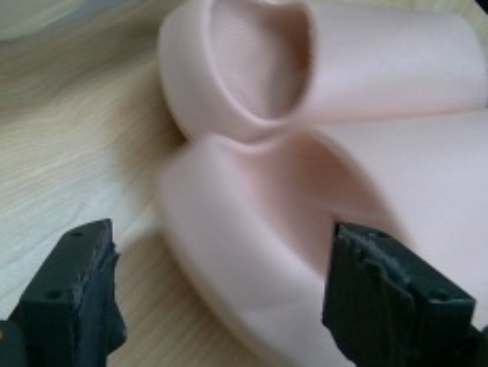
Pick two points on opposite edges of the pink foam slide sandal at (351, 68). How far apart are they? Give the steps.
Actual size ≈ 13.8 cm
Edges: (160, 68), (486, 68)
Size in the image = 486 - 160 = 326 px
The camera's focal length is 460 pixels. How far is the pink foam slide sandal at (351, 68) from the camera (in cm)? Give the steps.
Distance from the camera = focal length × actual size / size in the image = 460 × 13.8 / 326 = 19.5 cm
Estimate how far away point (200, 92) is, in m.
0.187
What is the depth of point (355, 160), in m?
0.147
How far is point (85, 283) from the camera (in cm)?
7.9
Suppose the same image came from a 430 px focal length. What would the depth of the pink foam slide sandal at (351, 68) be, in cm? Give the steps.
Distance from the camera = focal length × actual size / size in the image = 430 × 13.8 / 326 = 18.2 cm
